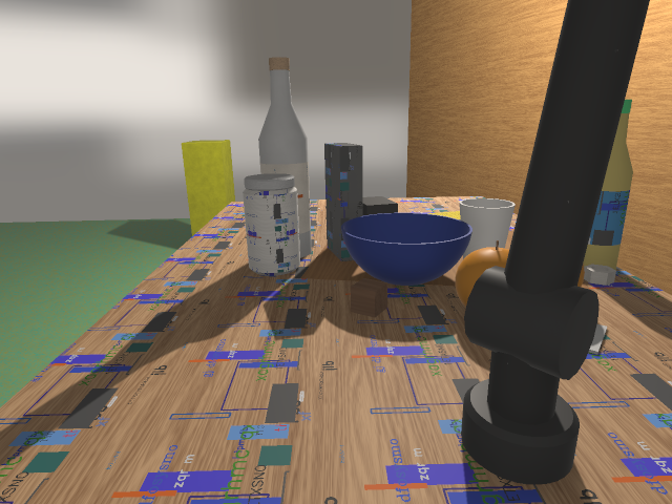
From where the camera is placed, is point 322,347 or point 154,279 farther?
point 154,279

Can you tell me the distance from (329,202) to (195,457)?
0.484m

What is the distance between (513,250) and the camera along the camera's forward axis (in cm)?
26.5

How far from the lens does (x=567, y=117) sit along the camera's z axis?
24.4 centimetres

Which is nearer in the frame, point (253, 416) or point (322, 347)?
point (253, 416)

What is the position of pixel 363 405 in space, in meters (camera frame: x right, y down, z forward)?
(0.022, 0.121, 0.347)

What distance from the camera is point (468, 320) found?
0.274 m

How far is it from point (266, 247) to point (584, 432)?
43.0 cm

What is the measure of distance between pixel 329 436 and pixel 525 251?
7.25 inches

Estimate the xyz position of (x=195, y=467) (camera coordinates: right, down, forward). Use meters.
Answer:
(-0.092, 0.141, 0.289)

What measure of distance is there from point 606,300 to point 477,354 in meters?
0.224

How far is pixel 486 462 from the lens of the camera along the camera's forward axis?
27.6 centimetres

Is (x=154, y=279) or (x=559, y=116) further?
(x=154, y=279)

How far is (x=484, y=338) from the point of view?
0.887 feet

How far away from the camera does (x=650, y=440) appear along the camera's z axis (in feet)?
0.999

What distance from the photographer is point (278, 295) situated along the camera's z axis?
22.21 inches

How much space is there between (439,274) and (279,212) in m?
0.229

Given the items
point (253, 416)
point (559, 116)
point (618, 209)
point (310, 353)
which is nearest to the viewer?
point (559, 116)

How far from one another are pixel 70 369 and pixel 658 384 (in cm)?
51.3

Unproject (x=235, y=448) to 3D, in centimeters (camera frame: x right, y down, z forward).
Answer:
(-6.9, 13.6, 30.4)

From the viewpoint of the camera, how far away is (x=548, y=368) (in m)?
0.246

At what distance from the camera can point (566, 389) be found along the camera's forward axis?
36.3 cm

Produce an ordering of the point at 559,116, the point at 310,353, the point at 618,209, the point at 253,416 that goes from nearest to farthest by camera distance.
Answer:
the point at 559,116 < the point at 253,416 < the point at 310,353 < the point at 618,209
